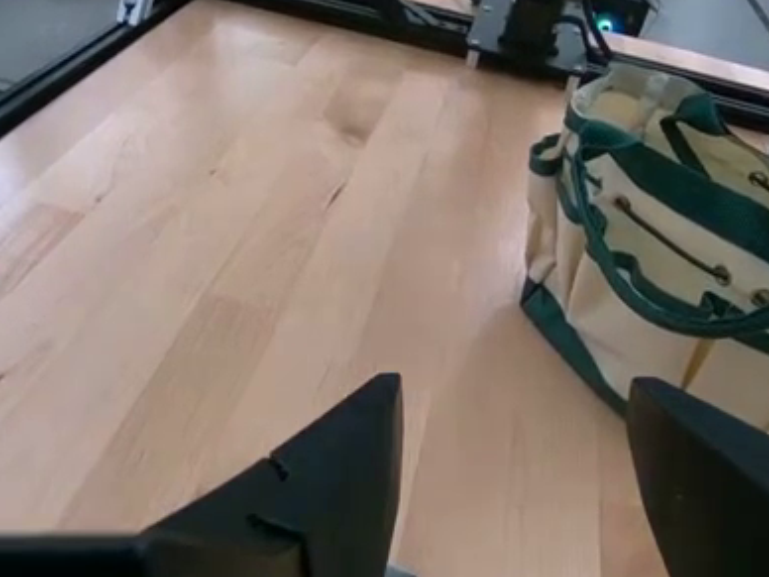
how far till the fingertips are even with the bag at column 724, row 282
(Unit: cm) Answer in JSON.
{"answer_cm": 16.4}
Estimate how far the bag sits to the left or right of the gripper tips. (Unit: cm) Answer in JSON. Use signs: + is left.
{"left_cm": -10.0}
